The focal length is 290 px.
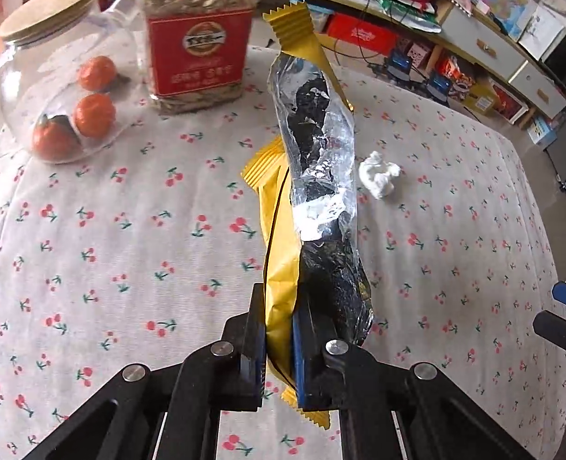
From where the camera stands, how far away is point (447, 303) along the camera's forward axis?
0.712 feet

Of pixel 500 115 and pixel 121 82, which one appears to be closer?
pixel 121 82

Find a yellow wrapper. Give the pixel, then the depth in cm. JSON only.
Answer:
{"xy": [313, 194], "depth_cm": 9.6}

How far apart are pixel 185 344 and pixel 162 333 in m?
0.02

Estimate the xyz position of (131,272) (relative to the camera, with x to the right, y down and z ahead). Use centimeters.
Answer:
(-9.9, 2.9, 16.7)

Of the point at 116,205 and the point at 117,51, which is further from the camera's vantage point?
the point at 117,51

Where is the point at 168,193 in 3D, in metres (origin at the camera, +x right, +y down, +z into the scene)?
(-0.083, -0.026, 0.195)

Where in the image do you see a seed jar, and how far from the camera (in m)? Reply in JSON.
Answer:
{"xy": [201, 21], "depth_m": 0.153}

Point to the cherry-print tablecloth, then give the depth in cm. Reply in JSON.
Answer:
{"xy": [102, 259], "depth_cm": 16.5}

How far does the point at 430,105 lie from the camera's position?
32.9cm

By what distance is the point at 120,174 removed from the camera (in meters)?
0.19

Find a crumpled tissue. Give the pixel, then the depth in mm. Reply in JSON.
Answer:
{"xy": [378, 174], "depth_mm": 232}

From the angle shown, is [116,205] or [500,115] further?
[500,115]

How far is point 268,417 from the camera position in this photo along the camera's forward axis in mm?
152

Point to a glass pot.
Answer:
(51, 91)

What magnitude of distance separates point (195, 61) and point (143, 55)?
0.148 feet

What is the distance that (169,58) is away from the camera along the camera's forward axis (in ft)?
0.56

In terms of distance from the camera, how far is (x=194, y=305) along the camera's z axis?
17.0cm

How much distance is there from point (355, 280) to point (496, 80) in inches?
58.79

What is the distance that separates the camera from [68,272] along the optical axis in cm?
15.4

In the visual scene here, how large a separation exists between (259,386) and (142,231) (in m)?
0.15

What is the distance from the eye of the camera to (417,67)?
99.3cm
